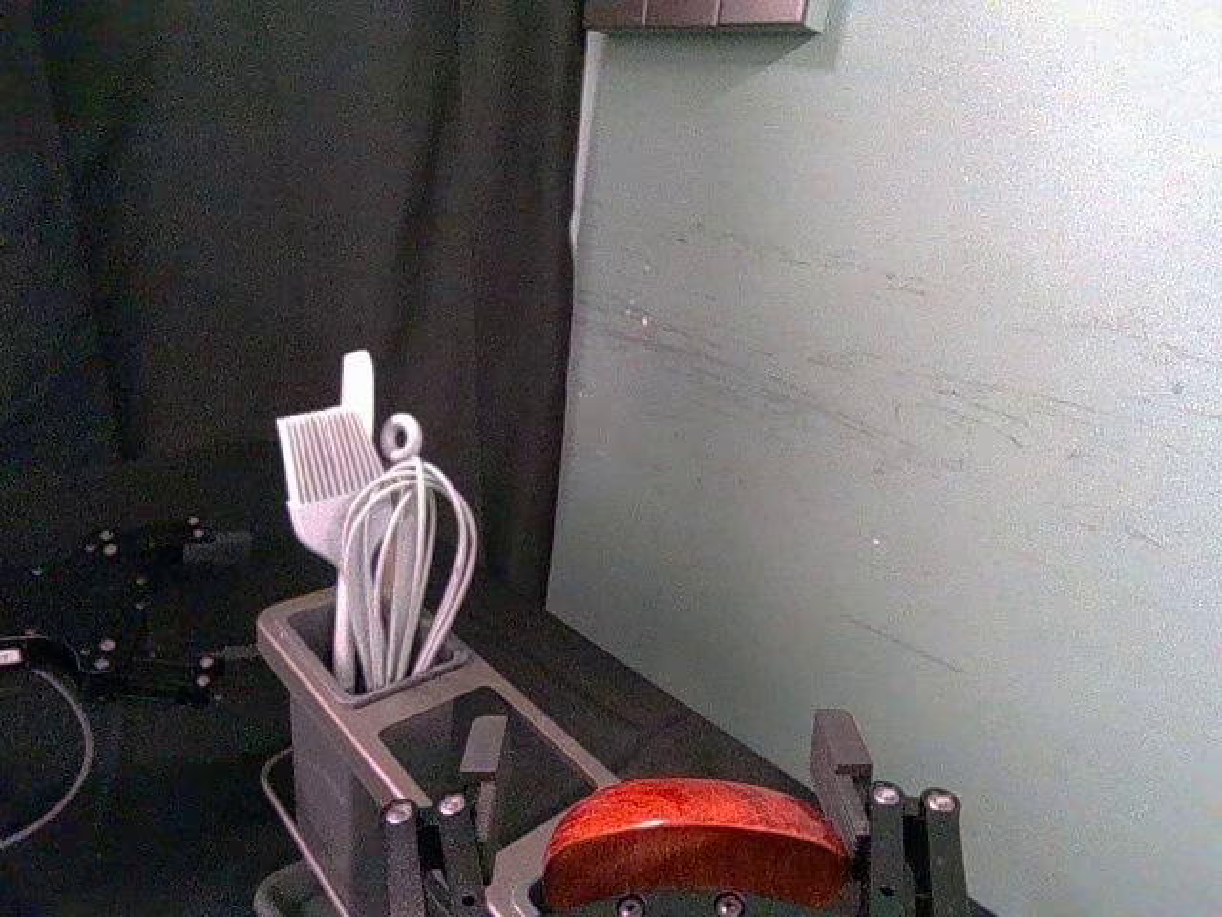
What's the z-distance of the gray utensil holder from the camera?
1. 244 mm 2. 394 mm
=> 1
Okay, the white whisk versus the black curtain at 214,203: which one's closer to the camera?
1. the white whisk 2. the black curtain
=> 1
